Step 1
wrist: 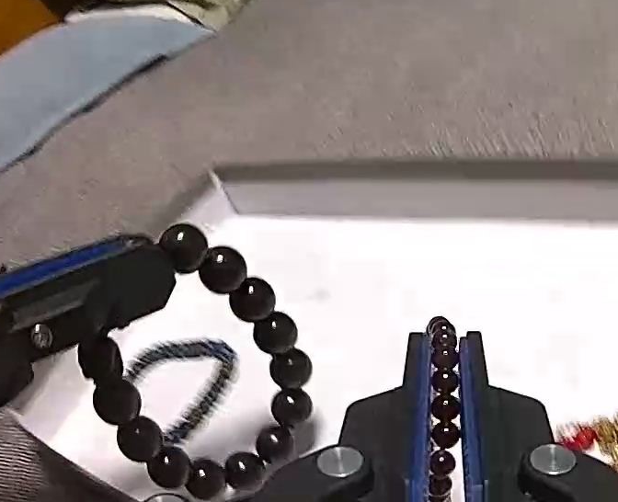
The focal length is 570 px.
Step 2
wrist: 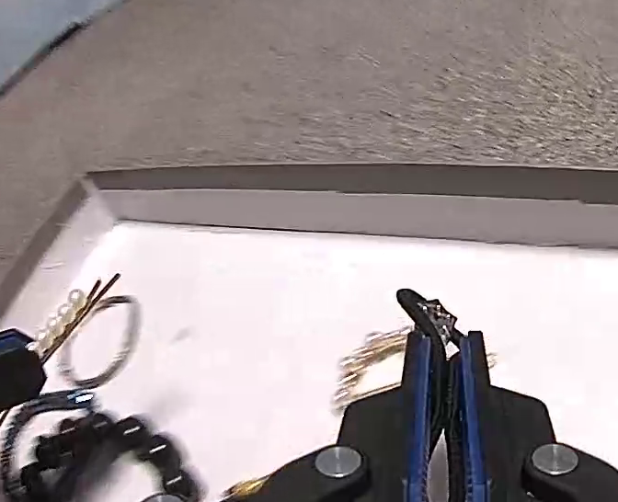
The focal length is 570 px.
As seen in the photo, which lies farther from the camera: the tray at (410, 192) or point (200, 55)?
point (200, 55)
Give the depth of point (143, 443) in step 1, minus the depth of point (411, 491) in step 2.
0.078 m
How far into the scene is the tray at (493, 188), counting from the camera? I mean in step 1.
0.251 m
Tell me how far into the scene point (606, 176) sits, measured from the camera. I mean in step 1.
0.217 m
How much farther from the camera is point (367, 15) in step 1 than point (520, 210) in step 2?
0.452 m
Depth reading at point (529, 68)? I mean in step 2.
0.278 m
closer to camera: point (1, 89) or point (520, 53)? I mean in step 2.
point (520, 53)
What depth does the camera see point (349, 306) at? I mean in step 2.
0.206 m
